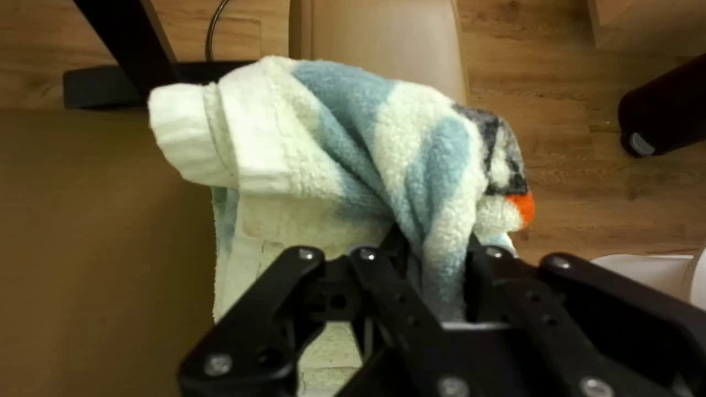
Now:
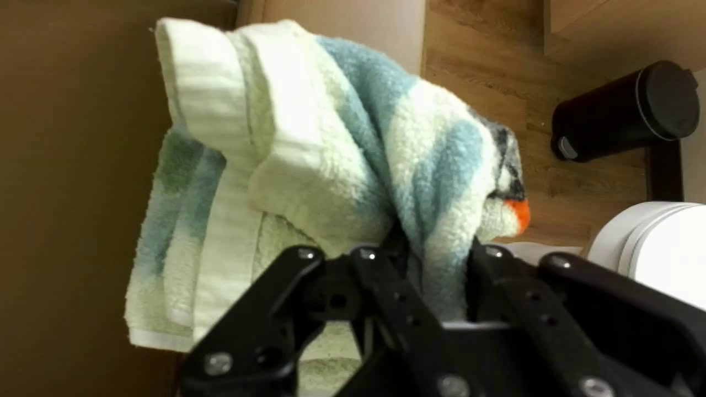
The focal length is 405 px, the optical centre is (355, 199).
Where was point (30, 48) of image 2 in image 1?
[103, 224]
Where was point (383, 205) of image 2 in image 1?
moved
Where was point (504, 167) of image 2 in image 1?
moved
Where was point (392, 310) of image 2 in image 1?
on the gripper
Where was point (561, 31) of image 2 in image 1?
[611, 22]
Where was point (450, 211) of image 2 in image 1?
moved
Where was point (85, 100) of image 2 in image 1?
[156, 262]
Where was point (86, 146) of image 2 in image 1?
[163, 307]
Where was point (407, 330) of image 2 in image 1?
on the gripper
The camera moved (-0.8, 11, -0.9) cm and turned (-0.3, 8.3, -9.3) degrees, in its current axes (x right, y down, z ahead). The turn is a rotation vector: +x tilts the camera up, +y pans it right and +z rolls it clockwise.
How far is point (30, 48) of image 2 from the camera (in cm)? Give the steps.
In image 1: (103, 224)
Lens distortion: small
With the camera's turn undone = (103, 224) rotated by (0.3, -8.3, 9.3) degrees = (12, 174)
Disparity in y = 174 − 48 = 126 px
Pixels from centre = 174 − 199 = -25 px
Depth = (focal length × move down − pixels from centre × move ahead) ÷ disparity = (405 × 11 − (-25) × (-0.9)) ÷ 126 = (4455 − 22.5) ÷ 126 = 4432.5 ÷ 126 = 35.2 cm
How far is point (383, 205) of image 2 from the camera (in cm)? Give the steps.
In image 1: it moved, so can't triangulate
Estimated depth ≈ 15.1 cm
